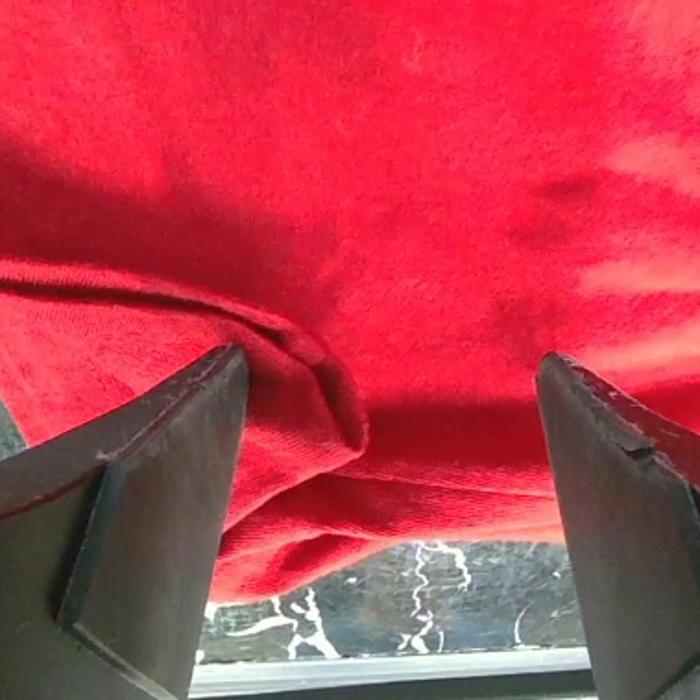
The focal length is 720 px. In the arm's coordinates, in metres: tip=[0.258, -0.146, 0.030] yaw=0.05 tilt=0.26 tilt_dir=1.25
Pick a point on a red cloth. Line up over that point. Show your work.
Red cloth: at (401, 132)
Where the gripper would land: (388, 332)
Offset right in the picture ≈ 0.002 m
Offset up in the picture ≈ 0.048 m
Picture right, in the arm's axes = (cos(yaw), sin(yaw)) = (cos(0.05), sin(0.05)) = (0.999, 0.050)
Picture up, in the arm's axes = (-sin(yaw), cos(yaw)) = (-0.050, 0.999)
Move = offset right * picture right + offset up * picture up = 0.002 * (0.999, 0.050) + 0.048 * (-0.050, 0.999) = (0.000, 0.048) m
Goal = tip + move = (0.258, -0.146) + (0.000, 0.048) = (0.258, -0.098) m
Length of the move = sqrt(0.000^2 + 0.048^2) = 0.048 m
Lined up already (within 0.02 m)? 0.048 >= 0.02, so no
